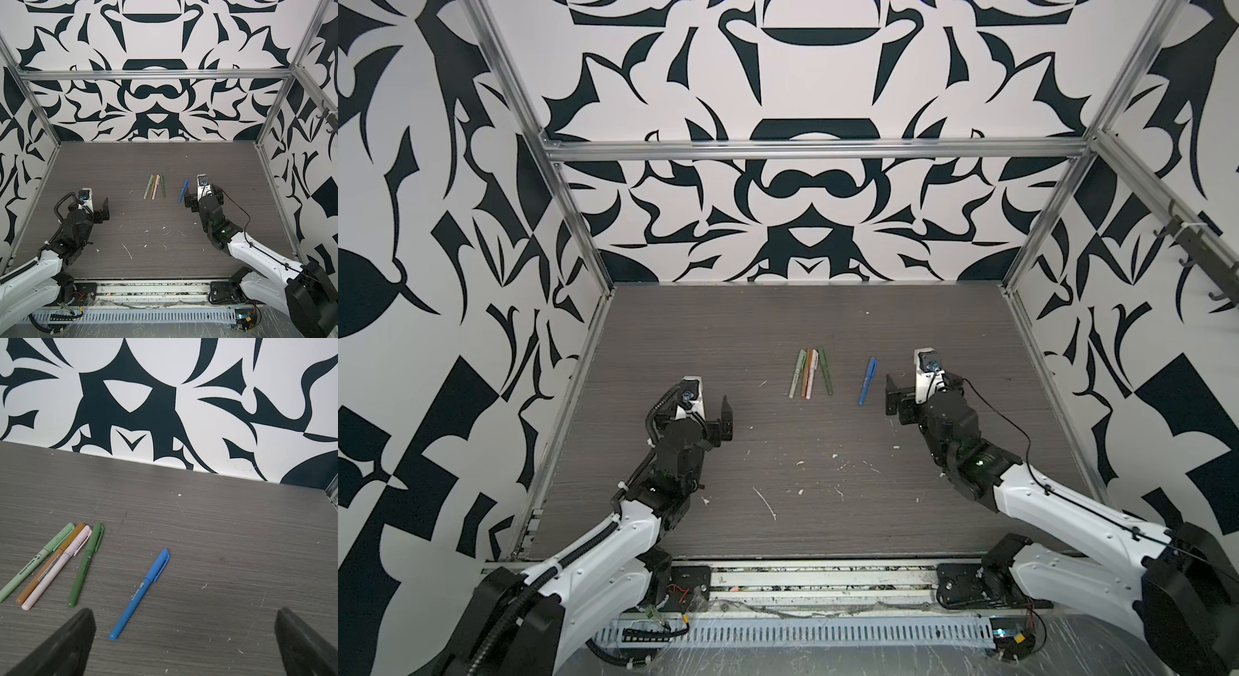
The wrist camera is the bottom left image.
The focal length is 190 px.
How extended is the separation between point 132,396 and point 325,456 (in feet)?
1.724

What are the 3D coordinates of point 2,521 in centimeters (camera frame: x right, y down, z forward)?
(-29.9, 2.6, 37.3)

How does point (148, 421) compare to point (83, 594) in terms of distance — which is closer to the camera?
point (83, 594)

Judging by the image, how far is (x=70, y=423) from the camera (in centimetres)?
55.3

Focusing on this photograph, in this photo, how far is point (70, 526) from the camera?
0.358m

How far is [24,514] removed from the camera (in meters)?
0.388

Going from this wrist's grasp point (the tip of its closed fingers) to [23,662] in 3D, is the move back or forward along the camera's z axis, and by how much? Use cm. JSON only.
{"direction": "back", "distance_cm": 2.6}

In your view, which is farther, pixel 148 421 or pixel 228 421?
pixel 148 421

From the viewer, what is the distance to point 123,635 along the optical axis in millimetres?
248

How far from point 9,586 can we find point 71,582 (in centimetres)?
7.7

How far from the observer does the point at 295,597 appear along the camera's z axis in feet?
0.940

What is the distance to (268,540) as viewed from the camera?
0.366 m

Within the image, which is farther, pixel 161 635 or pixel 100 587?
pixel 100 587

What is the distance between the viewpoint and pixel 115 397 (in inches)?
19.26

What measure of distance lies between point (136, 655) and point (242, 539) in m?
0.252

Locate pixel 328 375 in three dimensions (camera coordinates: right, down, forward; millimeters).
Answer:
(339, -263, 376)

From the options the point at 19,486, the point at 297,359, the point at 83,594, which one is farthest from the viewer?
the point at 19,486

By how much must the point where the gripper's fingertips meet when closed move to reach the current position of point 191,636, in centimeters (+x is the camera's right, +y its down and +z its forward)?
(2.3, 11.0, 15.4)

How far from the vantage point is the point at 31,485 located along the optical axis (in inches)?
17.71

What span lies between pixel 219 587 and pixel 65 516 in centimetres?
31.5

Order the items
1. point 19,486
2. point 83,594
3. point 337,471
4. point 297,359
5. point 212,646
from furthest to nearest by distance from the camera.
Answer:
point 337,471
point 19,486
point 297,359
point 83,594
point 212,646

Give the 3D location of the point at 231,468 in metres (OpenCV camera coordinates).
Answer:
(0.186, -0.106, 0.546)

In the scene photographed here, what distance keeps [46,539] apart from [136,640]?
8.89 inches

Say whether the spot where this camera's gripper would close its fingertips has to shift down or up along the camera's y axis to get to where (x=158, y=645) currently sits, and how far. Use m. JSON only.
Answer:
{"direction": "down", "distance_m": 0.113}

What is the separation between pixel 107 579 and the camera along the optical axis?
0.302m

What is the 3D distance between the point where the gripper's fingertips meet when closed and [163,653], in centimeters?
18.5

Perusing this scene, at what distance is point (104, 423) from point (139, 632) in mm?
482
